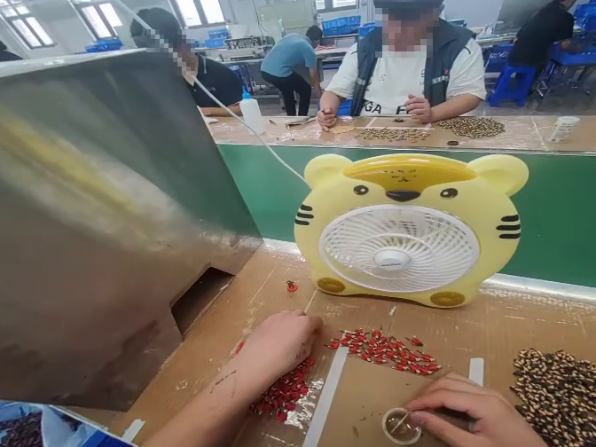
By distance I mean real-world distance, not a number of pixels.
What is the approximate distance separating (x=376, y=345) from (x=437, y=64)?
49.76 inches

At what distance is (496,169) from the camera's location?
240mm

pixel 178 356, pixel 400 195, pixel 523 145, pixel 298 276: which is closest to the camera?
pixel 400 195

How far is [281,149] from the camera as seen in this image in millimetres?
1157

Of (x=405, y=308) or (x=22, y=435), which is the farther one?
(x=22, y=435)

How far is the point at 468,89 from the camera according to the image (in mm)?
1097

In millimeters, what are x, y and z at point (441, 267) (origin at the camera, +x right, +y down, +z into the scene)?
(171, 70, 312)

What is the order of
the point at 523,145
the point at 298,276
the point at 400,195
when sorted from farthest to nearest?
1. the point at 523,145
2. the point at 298,276
3. the point at 400,195

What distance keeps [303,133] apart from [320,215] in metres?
0.952

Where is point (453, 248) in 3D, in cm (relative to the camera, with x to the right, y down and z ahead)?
(17.3, 3.7, 29.3)

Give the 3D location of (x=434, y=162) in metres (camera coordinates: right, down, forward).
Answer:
(0.120, -0.070, 0.245)

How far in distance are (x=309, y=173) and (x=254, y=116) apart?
974 millimetres

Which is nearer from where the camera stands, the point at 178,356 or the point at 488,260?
the point at 488,260

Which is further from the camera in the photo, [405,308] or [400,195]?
[405,308]

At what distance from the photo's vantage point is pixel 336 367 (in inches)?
13.27

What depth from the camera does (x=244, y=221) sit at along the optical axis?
0.510 metres

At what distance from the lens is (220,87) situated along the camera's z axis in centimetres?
161.0

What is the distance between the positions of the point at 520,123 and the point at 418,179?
1058mm

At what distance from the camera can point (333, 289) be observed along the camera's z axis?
0.411m

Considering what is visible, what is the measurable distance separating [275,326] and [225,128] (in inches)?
50.09

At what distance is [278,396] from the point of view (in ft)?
1.028

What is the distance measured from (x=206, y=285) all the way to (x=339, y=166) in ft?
1.230

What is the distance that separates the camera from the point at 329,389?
0.315 meters
